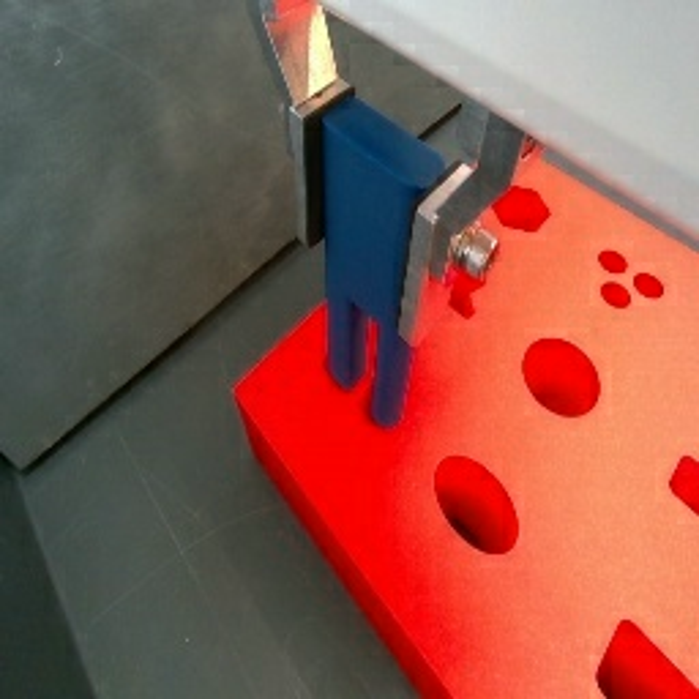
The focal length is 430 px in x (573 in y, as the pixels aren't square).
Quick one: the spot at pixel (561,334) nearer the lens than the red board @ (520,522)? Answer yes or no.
no
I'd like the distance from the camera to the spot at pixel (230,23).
approx. 11.5 in
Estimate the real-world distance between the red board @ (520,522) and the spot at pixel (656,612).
approx. 2.0 in
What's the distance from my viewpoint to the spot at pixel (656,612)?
approx. 6.1 in
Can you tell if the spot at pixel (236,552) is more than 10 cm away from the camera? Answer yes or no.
yes
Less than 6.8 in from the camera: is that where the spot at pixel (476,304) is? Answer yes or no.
no
